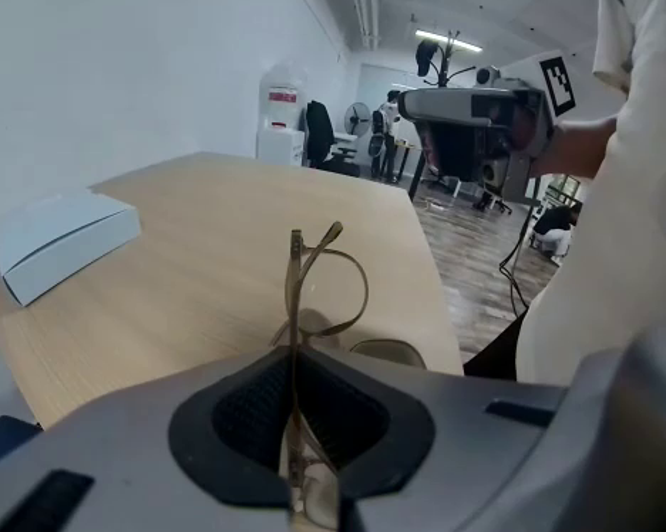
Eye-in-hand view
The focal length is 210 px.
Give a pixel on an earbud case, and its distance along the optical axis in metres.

earbud case not found

Tell me the distance between the case at column 394, row 353 and the spot at column 340, row 344. (in metres) Digits only.

0.069

How far does the camera sit from the spot at column 369, row 74, in metres? Digits only.

3.602

How far off is the spot at column 251, row 73 from whoever took this picture, in metres? Digits only.

0.968

